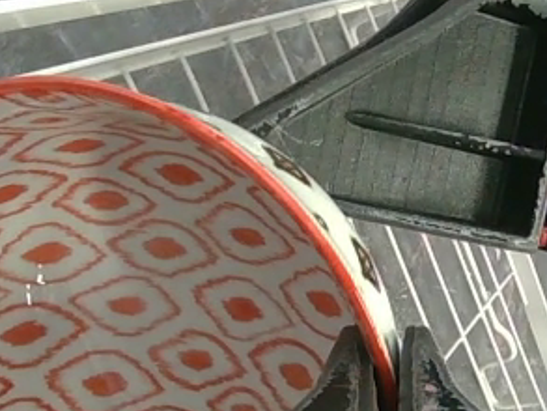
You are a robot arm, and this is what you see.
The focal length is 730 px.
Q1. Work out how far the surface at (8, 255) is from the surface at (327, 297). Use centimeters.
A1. 6.9 cm

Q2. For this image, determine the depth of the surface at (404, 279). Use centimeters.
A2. 40.8 cm

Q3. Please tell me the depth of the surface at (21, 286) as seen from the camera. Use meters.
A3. 0.170 m

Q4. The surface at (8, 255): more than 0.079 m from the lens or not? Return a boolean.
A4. True

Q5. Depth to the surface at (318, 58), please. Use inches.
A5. 15.8 in

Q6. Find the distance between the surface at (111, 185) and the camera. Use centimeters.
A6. 16.0 cm

